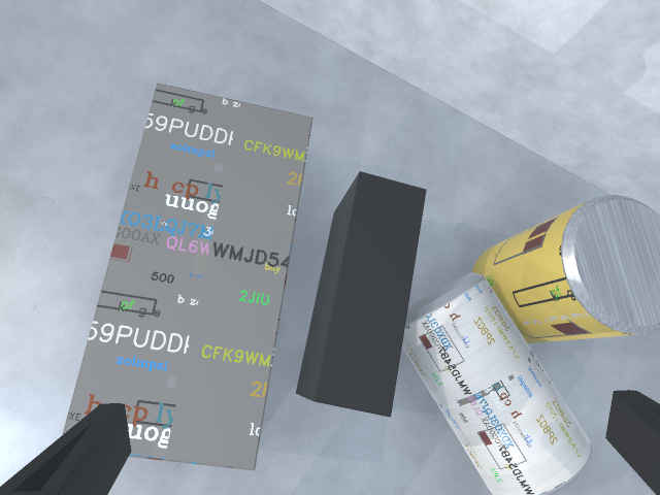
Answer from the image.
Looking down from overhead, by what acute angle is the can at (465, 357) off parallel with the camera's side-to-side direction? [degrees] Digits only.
58
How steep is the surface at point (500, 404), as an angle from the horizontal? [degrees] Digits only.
24
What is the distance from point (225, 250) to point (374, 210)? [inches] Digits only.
3.3
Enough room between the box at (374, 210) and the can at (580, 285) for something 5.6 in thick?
no
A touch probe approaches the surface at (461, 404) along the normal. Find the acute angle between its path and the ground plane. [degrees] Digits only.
31
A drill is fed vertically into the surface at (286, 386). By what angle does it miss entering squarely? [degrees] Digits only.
0
